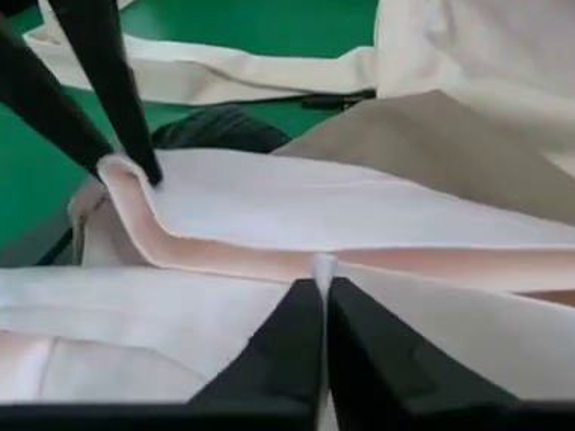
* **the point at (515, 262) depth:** 12 cm
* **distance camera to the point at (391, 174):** 17 cm
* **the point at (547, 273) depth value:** 12 cm
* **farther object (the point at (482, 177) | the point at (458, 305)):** The point at (482, 177)
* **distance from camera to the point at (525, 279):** 12 cm
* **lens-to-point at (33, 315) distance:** 12 cm
